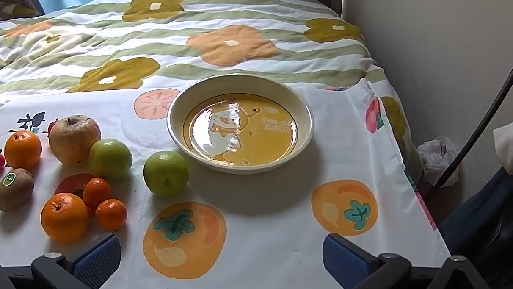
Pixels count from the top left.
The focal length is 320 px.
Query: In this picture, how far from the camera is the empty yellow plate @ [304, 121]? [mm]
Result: Close to 428 mm.
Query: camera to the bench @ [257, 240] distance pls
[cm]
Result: The camera is 33.4 cm from the bench @ [257, 240].
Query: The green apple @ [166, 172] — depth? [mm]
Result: The green apple @ [166, 172] sits about 347 mm away.
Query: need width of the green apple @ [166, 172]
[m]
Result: Just about 0.052 m.
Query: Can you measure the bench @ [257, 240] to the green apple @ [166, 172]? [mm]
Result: ~125 mm
